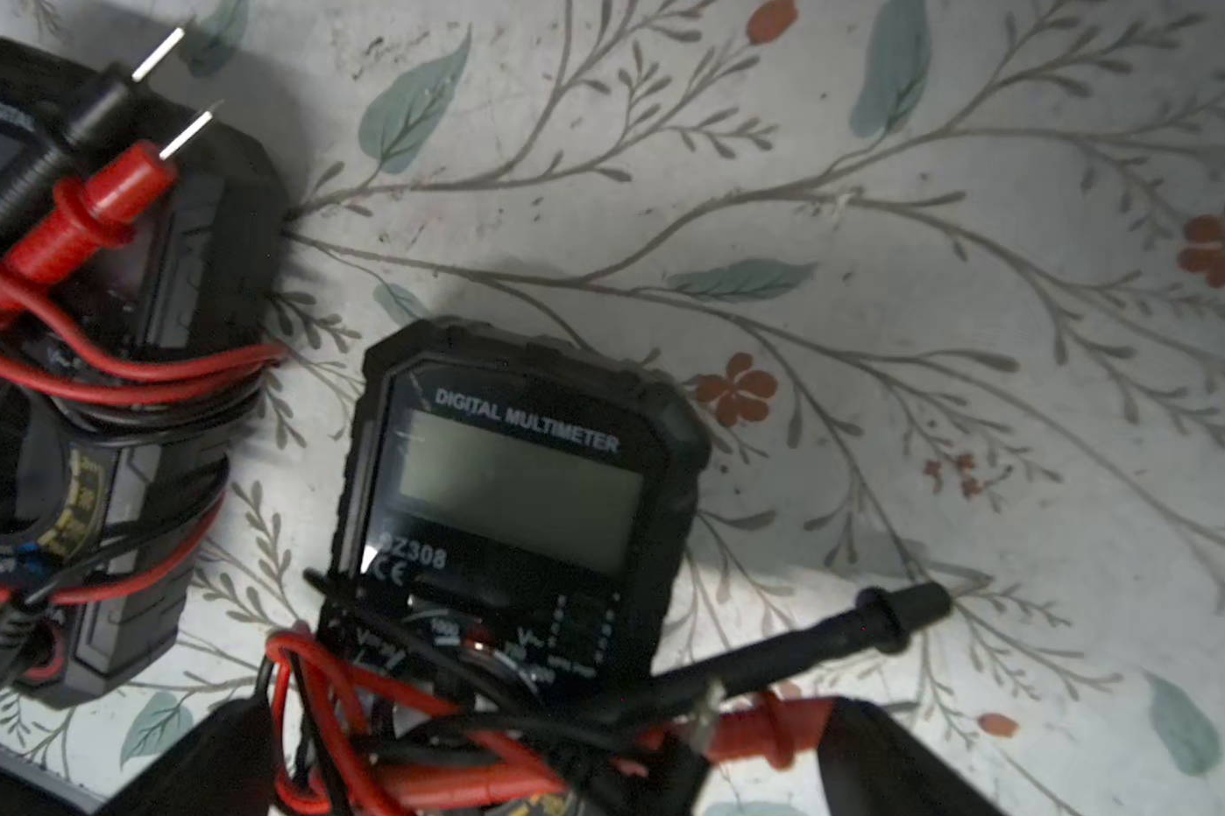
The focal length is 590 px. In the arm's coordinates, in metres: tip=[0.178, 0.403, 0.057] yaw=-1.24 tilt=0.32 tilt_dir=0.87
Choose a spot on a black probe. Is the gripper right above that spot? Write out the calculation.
Black probe: at (875, 612)
Going straight down, the gripper lands at: (560, 723)
Offset right in the picture ≈ 0.059 m
Offset up in the picture ≈ 0.006 m
Picture right, in the arm's axes = (cos(yaw), sin(yaw)) = (cos(-1.24), sin(-1.24)) = (0.325, -0.946)
Picture up, in the arm's axes = (-sin(yaw), cos(yaw)) = (0.946, 0.325)
Move = offset right * picture right + offset up * picture up = 0.059 * (0.325, -0.946) + 0.006 * (0.946, 0.325) = (0.025, -0.054) m
Goal = tip + move = (0.178, 0.403) + (0.025, -0.054) = (0.203, 0.349) m
Length of the move = sqrt(0.025^2 + (-0.054)^2) = 0.060 m
Lined up (within 0.02 m)? 0.060 >= 0.02, so no
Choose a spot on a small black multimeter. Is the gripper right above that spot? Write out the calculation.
Small black multimeter: at (521, 501)
Going straight down, the gripper lands at: (560, 723)
Offset right in the picture ≈ -0.010 m
Offset up in the picture ≈ 0.029 m
Picture right, in the arm's axes = (cos(yaw), sin(yaw)) = (cos(-1.24), sin(-1.24)) = (0.325, -0.946)
Picture up, in the arm's axes = (-sin(yaw), cos(yaw)) = (0.946, 0.325)
Move = offset right * picture right + offset up * picture up = -0.010 * (0.325, -0.946) + 0.029 * (0.946, 0.325) = (0.024, 0.019) m
Goal = tip + move = (0.178, 0.403) + (0.024, 0.019) = (0.202, 0.422) m
Length of the move = sqrt(0.024^2 + 0.019^2) = 0.031 m
Lined up (within 0.02 m)? 0.031 >= 0.02, so no
